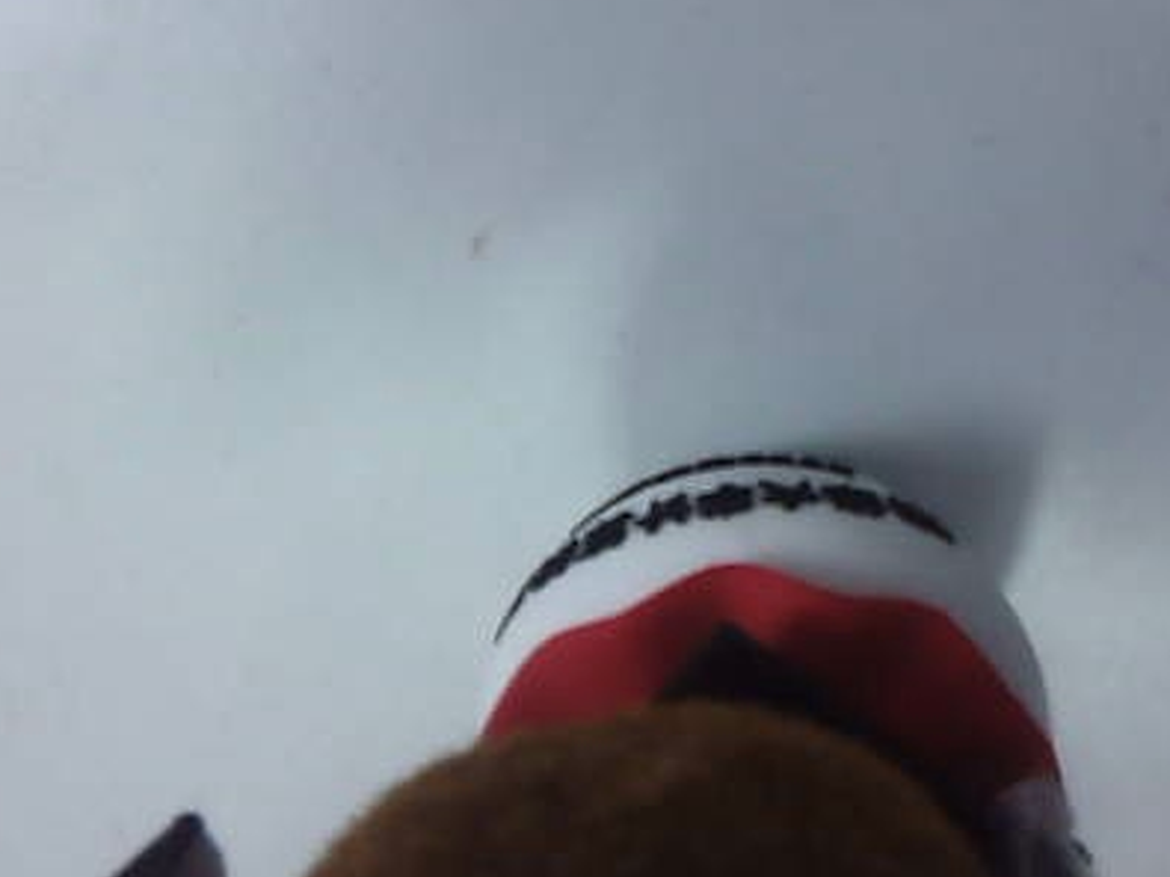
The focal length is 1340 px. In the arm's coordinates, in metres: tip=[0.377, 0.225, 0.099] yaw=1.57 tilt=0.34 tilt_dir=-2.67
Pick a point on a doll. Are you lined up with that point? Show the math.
Doll: at (771, 608)
Going straight down, the gripper lands at: (660, 695)
Offset right in the picture ≈ 0.008 m
Offset up in the picture ≈ 0.005 m
Picture right, in the arm's axes = (cos(yaw), sin(yaw)) = (cos(1.57), sin(1.57)) = (0.001, 1.000)
Picture up, in the arm's axes = (-sin(yaw), cos(yaw)) = (-1.000, 0.001)
Move = offset right * picture right + offset up * picture up = 0.008 * (0.001, 1.000) + 0.005 * (-1.000, 0.001) = (-0.005, 0.008) m
Goal = tip + move = (0.377, 0.225) + (-0.005, 0.008) = (0.372, 0.233) m
Distance to move = sqrt((-0.005)^2 + 0.008^2) = 0.009 m
Lined up (within 0.02 m)? 0.009 < 0.02, so yes
